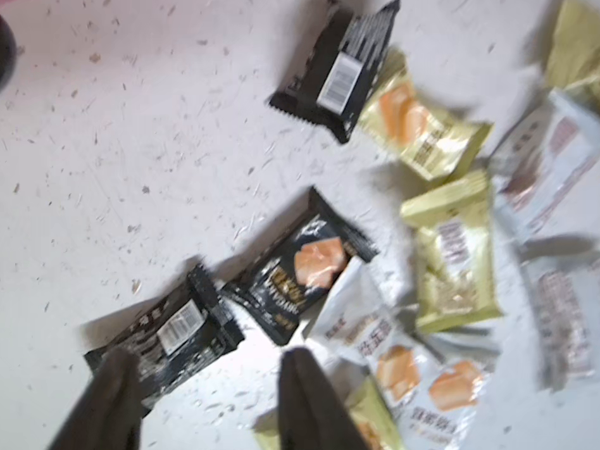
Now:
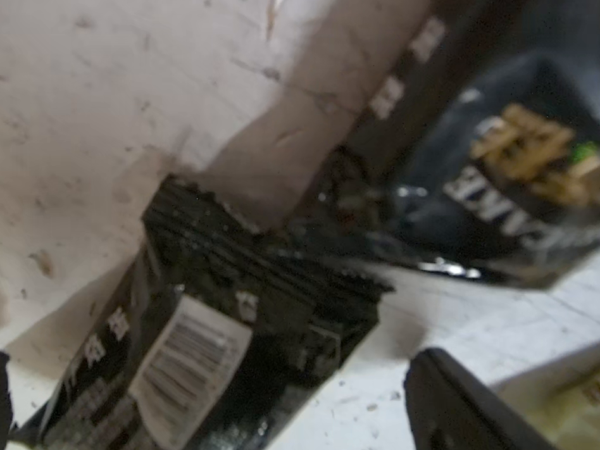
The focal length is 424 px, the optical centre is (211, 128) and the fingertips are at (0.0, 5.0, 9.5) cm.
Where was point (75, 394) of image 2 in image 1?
[132, 333]
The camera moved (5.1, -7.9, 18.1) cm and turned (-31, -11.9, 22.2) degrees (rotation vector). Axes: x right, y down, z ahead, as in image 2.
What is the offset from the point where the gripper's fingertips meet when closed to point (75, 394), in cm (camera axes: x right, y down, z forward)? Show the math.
Same point in image 1: (132, 333)
Lens distortion: small
With the camera's turn undone = (132, 333) rotated by (31, 11.9, -22.2) degrees = (257, 90)
Disparity in y = 90 - 394 = -304 px
Pixels from centre = 90 - 128 = -38 px
Depth = (focal length × move down - pixels from centre × move ahead) / disparity = (424 × (-7.9) - (-38) × 18.1) / (-304) = (-3349.6 - (-687.8)) / (-304) = -2661.8 / (-304) = 8.8 cm
Right of the camera ≈ -2.8 cm
Down from the camera ≈ 5.1 cm
Offset = (right, down, depth) - fingertips = (-2.8, 5.1, 8.8) - (0.0, 5.0, 9.5) = (-2.8, 0.1, -0.7) cm
If I closed now, would that point be between the fingertips? maybe
